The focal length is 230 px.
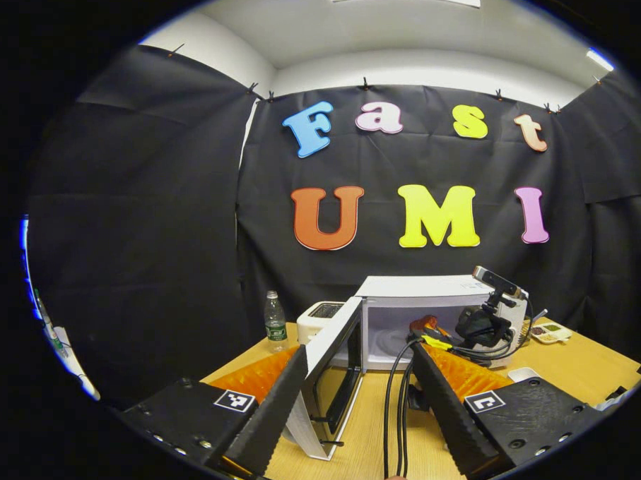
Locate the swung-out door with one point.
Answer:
(334, 358)

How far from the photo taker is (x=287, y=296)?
0.91m

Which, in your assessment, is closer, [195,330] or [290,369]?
[290,369]

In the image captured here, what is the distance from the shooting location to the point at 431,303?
39.6cm

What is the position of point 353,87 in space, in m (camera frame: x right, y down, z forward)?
(0.116, -0.913, 0.930)

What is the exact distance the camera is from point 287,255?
2.997 feet

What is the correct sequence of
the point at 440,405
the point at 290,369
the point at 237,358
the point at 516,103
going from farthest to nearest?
the point at 516,103, the point at 237,358, the point at 290,369, the point at 440,405

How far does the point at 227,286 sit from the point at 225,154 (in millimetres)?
635

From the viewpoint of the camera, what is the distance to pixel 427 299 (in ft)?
1.31

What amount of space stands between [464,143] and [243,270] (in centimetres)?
116.7

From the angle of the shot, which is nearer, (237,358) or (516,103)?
(237,358)

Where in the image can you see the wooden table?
(574, 366)

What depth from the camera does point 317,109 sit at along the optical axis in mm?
966

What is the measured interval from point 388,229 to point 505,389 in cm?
82.6

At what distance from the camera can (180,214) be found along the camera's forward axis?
0.72 meters

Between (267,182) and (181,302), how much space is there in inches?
26.06

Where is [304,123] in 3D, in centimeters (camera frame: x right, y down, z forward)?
(-10.4, -64.1, 97.4)

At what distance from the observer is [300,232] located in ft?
3.01

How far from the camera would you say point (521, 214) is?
2.121 feet
